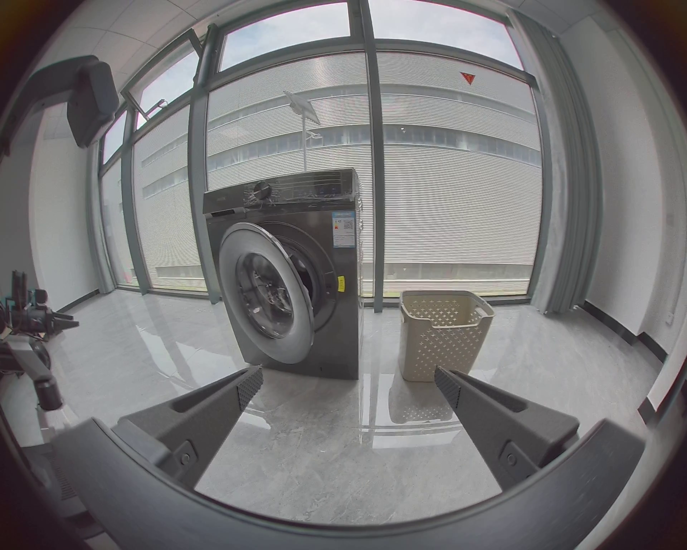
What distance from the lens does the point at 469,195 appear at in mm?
1111

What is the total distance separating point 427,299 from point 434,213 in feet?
2.254

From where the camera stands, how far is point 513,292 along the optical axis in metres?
1.326

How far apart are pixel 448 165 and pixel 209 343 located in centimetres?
197.4

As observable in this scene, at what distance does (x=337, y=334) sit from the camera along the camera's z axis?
0.681 m

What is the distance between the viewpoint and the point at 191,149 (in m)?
1.067

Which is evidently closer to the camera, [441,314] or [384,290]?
[441,314]

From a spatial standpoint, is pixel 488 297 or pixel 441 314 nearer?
pixel 441 314

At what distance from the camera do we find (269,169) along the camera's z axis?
4.031 ft

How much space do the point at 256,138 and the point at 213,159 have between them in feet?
1.521

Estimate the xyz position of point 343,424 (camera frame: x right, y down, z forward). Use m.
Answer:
(-0.003, 0.550, 0.569)

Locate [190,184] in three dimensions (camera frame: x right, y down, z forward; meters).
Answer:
(-1.275, -0.744, 1.168)

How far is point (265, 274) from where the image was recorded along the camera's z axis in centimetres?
66.4

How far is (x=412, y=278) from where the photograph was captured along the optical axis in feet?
4.525

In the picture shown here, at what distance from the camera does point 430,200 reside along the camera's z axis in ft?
3.812

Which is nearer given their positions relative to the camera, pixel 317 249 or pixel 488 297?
pixel 317 249

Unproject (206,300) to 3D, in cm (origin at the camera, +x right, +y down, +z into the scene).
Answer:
(-136.7, 25.6, 157.4)

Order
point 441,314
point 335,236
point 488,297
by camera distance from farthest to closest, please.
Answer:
point 488,297 > point 441,314 > point 335,236

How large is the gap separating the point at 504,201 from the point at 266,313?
67.89 inches

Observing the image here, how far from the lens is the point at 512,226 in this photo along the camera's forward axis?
1133 mm

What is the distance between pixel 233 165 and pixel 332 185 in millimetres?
1296

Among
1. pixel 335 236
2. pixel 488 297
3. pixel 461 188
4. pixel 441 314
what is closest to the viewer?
pixel 335 236

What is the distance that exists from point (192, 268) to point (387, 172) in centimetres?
201.8
